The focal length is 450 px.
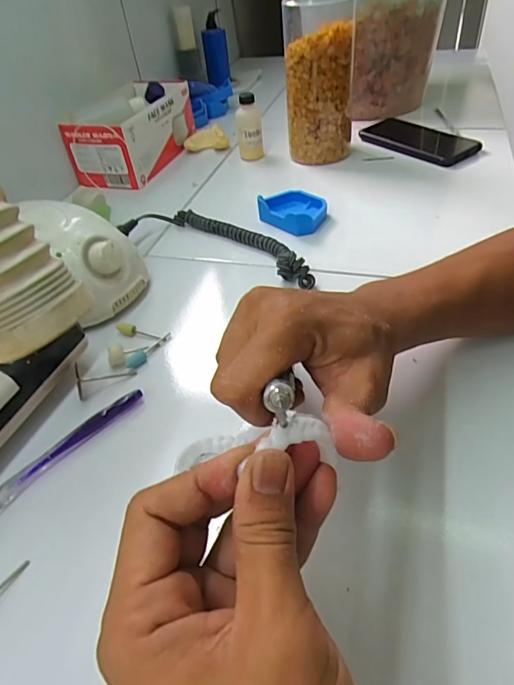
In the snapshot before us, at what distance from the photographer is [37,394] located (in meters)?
0.33

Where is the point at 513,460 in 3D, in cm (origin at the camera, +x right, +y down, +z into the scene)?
(17.1, 7.8, 29.7)

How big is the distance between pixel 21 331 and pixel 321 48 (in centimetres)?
50.4

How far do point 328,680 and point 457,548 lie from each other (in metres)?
0.15

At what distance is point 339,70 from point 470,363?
41.4 centimetres

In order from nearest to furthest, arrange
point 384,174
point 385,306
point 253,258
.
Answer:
point 385,306
point 253,258
point 384,174

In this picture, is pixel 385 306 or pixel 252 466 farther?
pixel 385 306

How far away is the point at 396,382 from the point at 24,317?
10.07 inches

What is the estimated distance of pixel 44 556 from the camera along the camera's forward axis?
288mm

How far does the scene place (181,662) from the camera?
144 millimetres

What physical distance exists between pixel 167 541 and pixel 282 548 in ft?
0.14

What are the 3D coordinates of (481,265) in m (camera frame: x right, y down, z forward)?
(0.157, -0.054, 0.312)

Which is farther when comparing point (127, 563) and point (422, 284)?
point (422, 284)

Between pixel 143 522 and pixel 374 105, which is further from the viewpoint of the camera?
pixel 374 105

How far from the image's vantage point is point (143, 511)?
0.561ft

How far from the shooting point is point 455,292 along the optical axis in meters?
0.29

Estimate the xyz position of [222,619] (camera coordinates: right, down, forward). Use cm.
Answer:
(-1.2, 9.8, 15.8)

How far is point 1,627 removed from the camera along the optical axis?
0.26 metres

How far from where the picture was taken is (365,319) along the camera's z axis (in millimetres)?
246

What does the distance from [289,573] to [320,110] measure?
577mm

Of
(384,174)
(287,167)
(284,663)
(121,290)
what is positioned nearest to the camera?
(284,663)

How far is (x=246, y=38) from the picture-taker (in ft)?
4.18

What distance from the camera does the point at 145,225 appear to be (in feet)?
1.69
